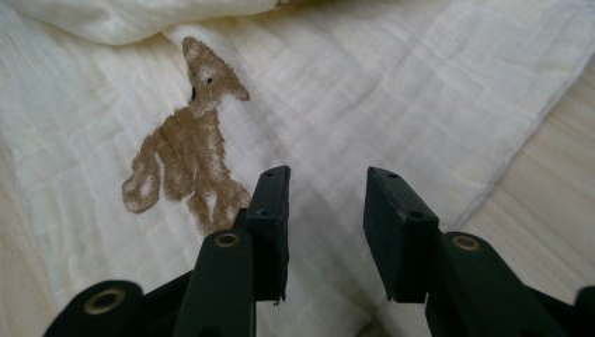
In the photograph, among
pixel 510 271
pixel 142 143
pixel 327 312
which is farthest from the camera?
pixel 142 143

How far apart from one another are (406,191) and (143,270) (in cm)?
9.5

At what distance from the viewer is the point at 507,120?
0.13m

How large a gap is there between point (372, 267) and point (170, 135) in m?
0.10

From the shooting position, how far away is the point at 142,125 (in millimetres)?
136

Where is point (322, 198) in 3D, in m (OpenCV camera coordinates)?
(0.010, 0.012, 0.118)

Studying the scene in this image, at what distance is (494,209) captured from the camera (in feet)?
0.37

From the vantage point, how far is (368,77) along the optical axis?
14.0 centimetres

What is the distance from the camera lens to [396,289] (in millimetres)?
72

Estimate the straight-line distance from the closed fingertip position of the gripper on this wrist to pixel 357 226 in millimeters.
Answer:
20

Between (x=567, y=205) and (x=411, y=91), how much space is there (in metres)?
0.07

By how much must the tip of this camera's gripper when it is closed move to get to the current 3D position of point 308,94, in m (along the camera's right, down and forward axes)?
(-0.004, -0.040, 0.026)

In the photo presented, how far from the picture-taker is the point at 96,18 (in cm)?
14.9

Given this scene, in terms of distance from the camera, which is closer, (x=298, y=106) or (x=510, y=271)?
(x=510, y=271)

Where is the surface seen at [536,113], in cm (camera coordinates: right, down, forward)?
(10.2, -2.3, 12.9)

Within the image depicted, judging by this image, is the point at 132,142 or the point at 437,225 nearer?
the point at 437,225

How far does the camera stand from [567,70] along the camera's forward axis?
0.446ft

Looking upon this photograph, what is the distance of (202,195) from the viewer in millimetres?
119

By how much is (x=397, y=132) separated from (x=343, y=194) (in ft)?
0.12

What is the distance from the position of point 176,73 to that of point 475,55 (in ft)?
0.47

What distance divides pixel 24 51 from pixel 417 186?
0.20 m

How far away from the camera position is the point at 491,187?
11.6cm

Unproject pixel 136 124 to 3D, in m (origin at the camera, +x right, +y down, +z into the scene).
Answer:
(-0.072, -0.020, 0.136)

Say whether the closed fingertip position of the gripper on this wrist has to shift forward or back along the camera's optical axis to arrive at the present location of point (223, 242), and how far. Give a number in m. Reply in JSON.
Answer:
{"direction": "back", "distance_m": 0.044}

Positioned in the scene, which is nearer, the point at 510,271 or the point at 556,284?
the point at 510,271

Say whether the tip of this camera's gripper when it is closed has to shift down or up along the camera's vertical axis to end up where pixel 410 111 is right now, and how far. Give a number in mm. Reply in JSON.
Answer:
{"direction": "up", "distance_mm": 31}

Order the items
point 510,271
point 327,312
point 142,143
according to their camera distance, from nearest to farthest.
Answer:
point 510,271 < point 327,312 < point 142,143
